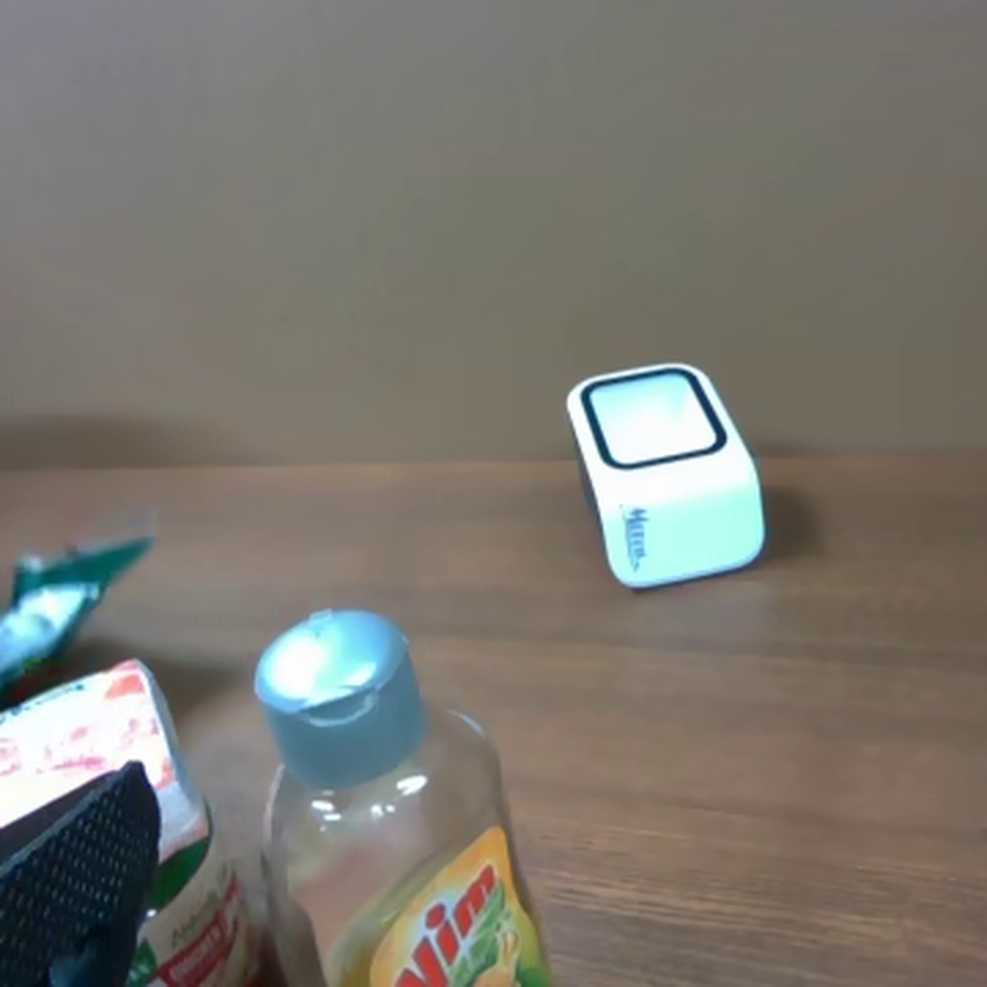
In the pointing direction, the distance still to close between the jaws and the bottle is seven centimetres.
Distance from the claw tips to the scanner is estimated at forty centimetres.
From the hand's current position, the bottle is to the left.
